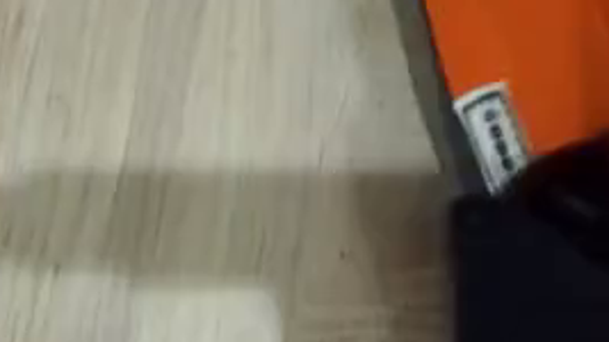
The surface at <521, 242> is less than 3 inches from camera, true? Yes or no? No.
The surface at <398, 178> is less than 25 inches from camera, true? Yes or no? Yes.
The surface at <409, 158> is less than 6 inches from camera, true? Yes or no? No.
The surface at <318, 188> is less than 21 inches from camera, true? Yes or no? Yes.
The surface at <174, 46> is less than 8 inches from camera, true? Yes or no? No.
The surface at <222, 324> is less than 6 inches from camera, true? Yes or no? No.
